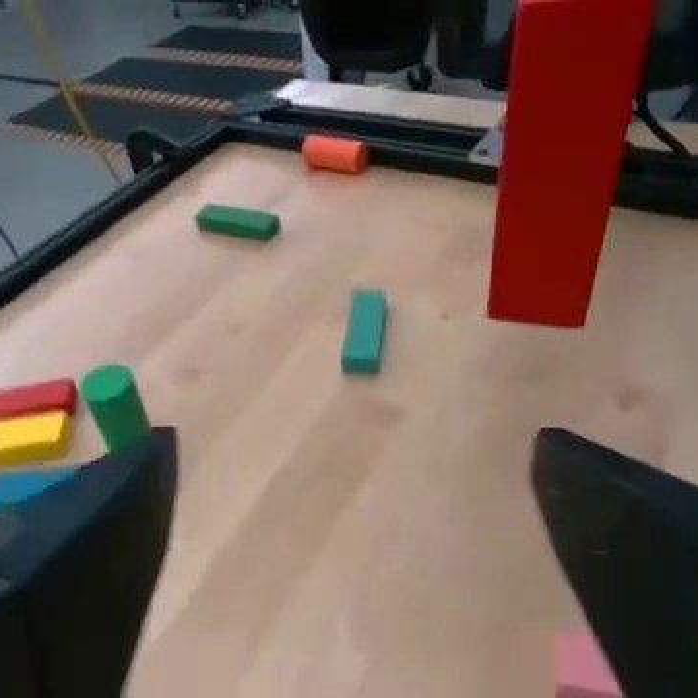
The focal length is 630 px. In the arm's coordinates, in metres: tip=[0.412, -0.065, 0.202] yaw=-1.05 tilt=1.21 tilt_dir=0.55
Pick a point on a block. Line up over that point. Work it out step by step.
Block: pixel (563, 163)
Spot straight below the gripper: below the picture
Error right in the picture ≈ 0.051 m
Error up in the picture ≈ 0.063 m
Picture right, in the arm's axes = (cos(yaw), sin(yaw)) = (cos(-1.05), sin(-1.05)) = (0.498, -0.867)
Picture up, in the arm's axes = (-sin(yaw), cos(yaw)) = (0.867, 0.498)
Move = error right × picture right + error up × picture up = 0.051 × (0.498, -0.867) + 0.063 × (0.867, 0.498) = (0.080, -0.013) m
Target = tip + move = (0.412, -0.065) + (0.080, -0.013) = (0.492, -0.078) m
Length of the move = √(0.080² + (-0.013)²) = 0.081 m
Lined up before the move (within 0.02 m)? 0.081 ≥ 0.02, so no
